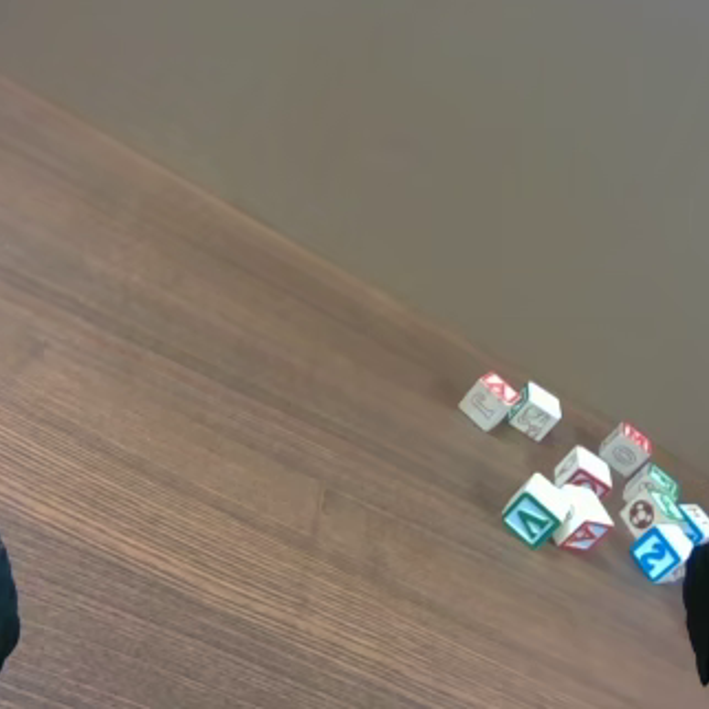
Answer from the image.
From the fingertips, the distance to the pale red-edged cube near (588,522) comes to 405 millimetres.
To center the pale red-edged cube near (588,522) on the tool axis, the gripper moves 146 millimetres right and 251 millimetres down.
